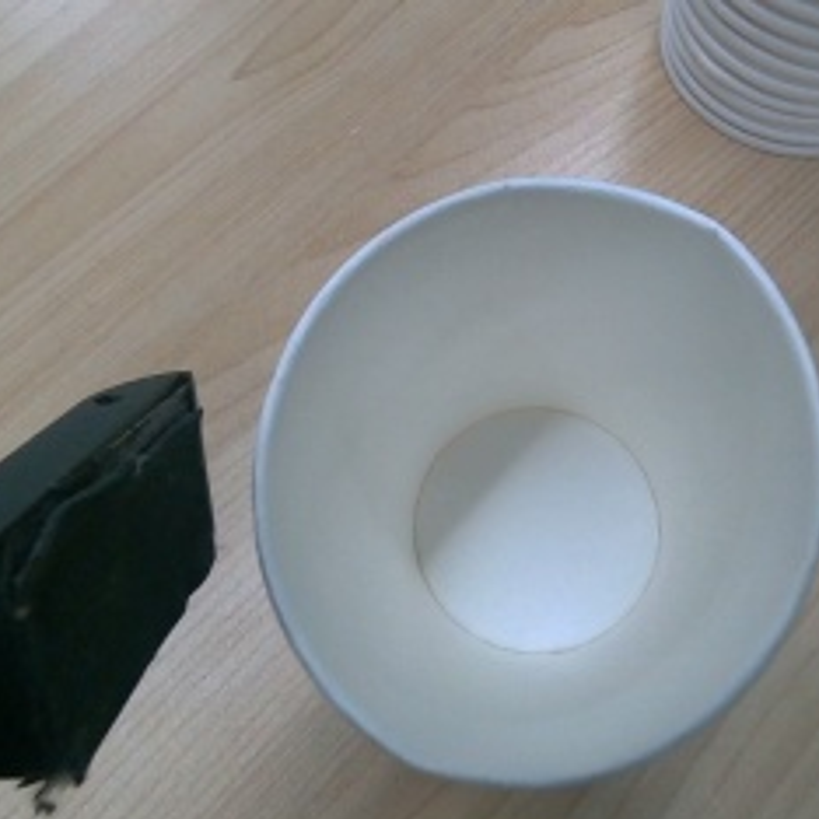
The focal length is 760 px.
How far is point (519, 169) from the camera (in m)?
0.194
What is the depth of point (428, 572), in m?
0.168
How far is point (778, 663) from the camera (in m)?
0.160
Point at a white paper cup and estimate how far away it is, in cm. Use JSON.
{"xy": [540, 446], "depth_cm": 17.4}
